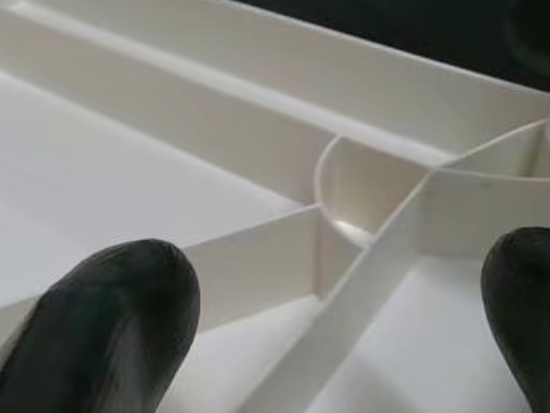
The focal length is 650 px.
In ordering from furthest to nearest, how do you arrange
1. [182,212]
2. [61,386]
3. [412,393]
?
1. [182,212]
2. [412,393]
3. [61,386]

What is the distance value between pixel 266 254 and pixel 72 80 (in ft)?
0.429

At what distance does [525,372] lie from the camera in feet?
0.306

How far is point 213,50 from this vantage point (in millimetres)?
253

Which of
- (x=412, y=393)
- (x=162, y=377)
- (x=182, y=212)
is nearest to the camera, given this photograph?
(x=162, y=377)

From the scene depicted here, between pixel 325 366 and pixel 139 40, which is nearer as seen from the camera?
pixel 325 366

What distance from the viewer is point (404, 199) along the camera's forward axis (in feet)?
0.581

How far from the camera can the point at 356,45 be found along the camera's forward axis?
0.715 ft

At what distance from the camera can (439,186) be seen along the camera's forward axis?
165 mm

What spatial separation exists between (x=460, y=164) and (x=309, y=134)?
4.7cm

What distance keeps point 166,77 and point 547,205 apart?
0.130m

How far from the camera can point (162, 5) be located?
0.259m

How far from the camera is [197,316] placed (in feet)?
0.335

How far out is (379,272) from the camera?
6.27 inches

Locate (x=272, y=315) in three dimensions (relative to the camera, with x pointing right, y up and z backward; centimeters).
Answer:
(-0.1, -2.9, -17.2)

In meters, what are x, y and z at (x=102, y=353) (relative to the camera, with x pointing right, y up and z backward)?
(-0.018, -0.015, -0.067)

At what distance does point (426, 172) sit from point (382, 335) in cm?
4.3

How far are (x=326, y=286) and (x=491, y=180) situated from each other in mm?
51

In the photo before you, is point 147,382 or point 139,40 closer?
point 147,382

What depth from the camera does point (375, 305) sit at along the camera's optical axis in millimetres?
162

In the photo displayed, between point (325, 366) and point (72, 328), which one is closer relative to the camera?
point (72, 328)

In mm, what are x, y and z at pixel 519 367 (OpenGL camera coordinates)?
(36, -24, -95)

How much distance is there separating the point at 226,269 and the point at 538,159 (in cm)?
9.4
